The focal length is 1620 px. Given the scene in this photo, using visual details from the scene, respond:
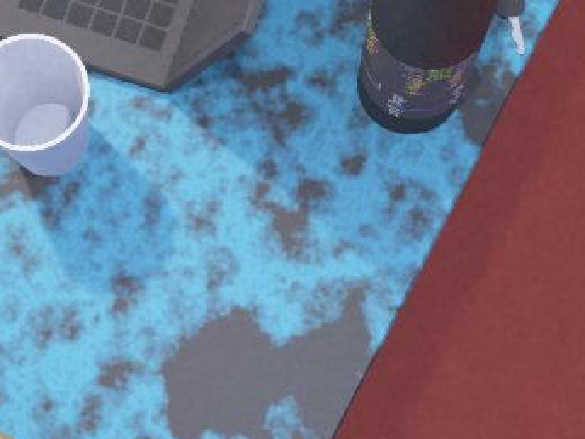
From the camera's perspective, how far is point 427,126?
1.17 m

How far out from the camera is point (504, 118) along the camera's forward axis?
193.0 cm

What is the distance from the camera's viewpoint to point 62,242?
1159 millimetres

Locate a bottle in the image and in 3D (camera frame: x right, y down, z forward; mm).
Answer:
(427, 21), at (81, -119, 980)

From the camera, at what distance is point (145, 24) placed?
118.4cm

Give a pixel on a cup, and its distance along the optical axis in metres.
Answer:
(33, 102), 1.169 metres
